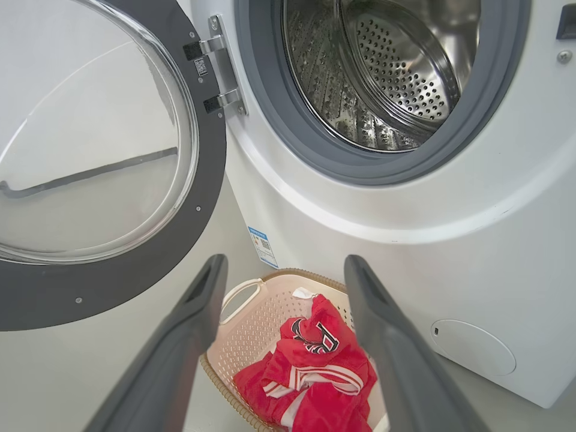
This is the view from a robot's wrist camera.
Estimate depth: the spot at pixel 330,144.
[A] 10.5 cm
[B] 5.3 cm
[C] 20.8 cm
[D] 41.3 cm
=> [D]
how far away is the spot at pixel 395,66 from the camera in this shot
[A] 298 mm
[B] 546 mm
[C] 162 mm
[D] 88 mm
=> [B]
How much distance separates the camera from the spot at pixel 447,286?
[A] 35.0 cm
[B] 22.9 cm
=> [A]
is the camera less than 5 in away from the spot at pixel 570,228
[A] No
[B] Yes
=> [A]
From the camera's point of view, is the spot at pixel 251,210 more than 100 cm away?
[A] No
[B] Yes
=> [A]
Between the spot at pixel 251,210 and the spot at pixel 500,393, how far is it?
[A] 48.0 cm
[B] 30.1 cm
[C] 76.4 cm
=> [A]
